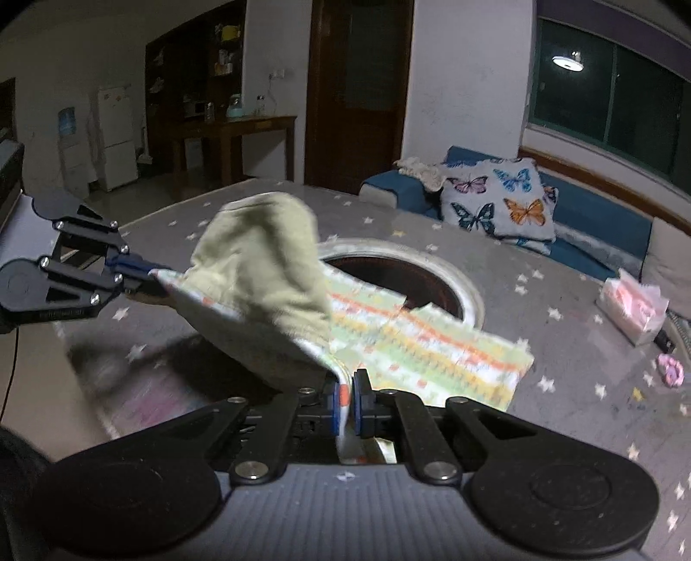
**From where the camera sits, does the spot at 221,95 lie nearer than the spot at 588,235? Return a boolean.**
false

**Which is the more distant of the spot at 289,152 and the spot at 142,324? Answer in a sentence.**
In terms of distance to the camera, between the spot at 289,152 and the spot at 142,324 the larger belongs to the spot at 289,152.

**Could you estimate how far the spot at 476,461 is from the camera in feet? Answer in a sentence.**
In this image, the depth of the spot at 476,461 is roughly 0.2 feet.

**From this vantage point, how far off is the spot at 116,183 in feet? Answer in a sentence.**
The spot at 116,183 lies at roughly 10.8 feet from the camera.

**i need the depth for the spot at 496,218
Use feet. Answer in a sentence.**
The camera depth at the spot at 496,218 is 4.6 feet.

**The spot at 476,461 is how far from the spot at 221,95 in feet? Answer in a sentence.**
As the crow flies, the spot at 221,95 to the spot at 476,461 is 12.1 feet.

